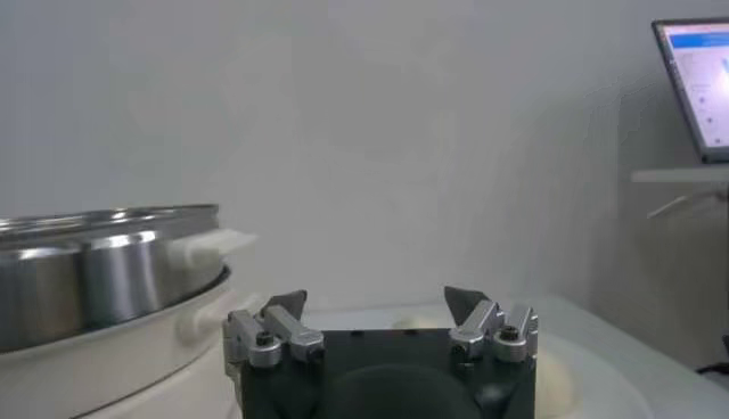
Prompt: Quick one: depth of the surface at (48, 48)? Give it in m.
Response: 0.566 m.

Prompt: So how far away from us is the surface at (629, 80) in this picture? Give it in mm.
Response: 697 mm.

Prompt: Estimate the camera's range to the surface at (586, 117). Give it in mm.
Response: 697 mm.

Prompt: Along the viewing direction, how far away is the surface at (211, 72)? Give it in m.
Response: 0.605 m.

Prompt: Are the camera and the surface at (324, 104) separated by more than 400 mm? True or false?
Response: True.

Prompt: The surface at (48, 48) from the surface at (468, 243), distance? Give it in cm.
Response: 75.3 cm.

